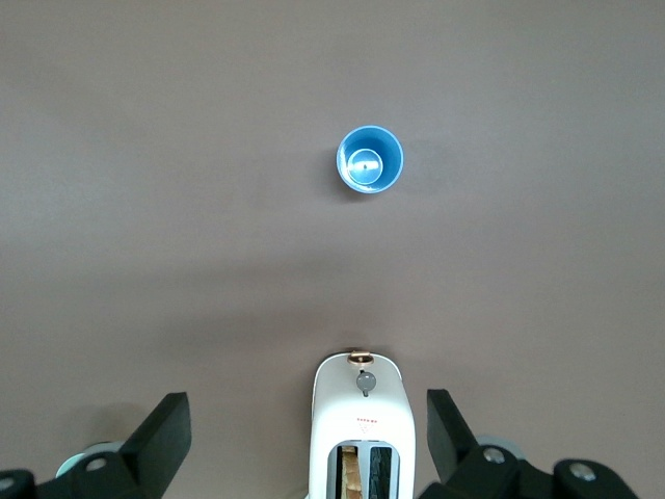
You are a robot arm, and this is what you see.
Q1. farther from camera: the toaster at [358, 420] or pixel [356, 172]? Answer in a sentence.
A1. Pixel [356, 172] is farther.

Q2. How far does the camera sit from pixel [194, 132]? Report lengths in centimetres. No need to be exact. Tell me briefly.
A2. About 60 cm from the camera.

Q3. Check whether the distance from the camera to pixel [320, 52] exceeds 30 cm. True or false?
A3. true

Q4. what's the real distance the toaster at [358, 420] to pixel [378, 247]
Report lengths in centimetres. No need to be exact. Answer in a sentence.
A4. They're about 25 cm apart.

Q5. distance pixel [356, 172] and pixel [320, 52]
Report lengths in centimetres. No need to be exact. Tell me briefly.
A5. Around 18 cm.

